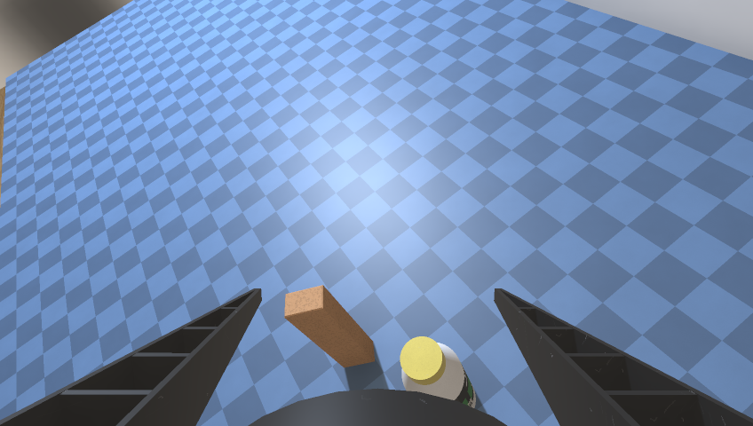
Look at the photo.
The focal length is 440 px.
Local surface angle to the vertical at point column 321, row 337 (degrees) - 0 degrees
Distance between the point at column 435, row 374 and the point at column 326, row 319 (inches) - 4in
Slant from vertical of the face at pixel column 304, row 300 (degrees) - 90 degrees
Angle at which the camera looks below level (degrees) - 49 degrees
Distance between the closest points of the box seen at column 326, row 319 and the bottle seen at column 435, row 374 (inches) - 2in
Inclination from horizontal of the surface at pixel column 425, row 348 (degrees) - 0 degrees
